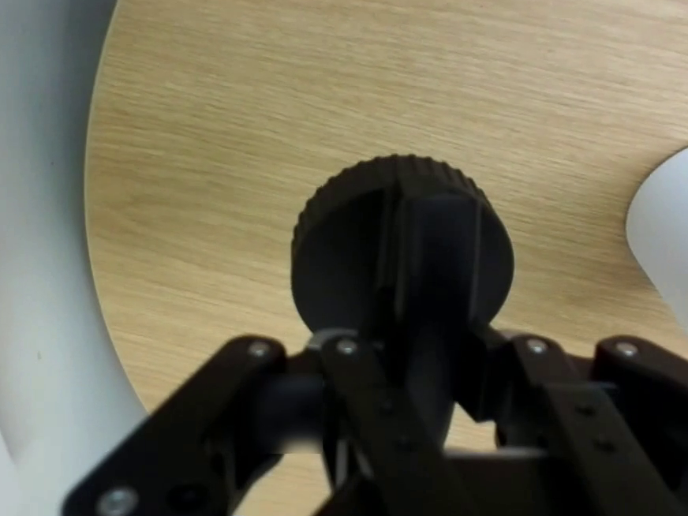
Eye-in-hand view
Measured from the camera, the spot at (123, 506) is 0.081 m away.
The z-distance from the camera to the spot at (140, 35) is 0.303 m.
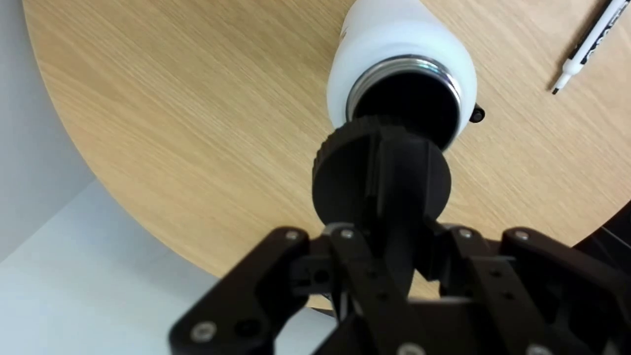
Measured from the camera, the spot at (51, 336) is 0.774 m away.
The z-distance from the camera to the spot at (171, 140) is 0.487 m.
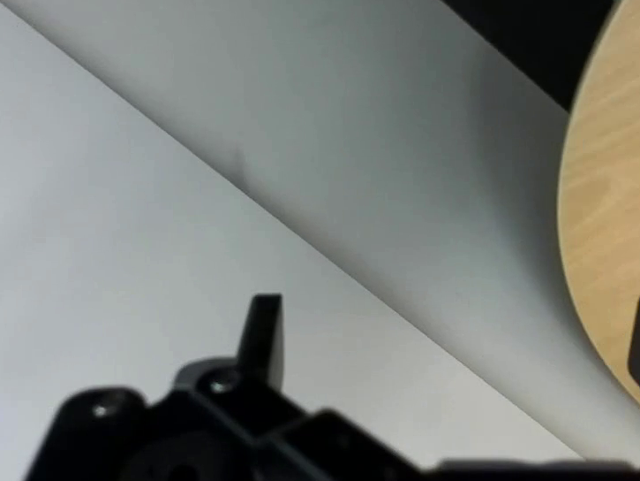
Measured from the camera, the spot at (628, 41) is 0.482 m away.
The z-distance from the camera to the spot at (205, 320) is 0.612 m.
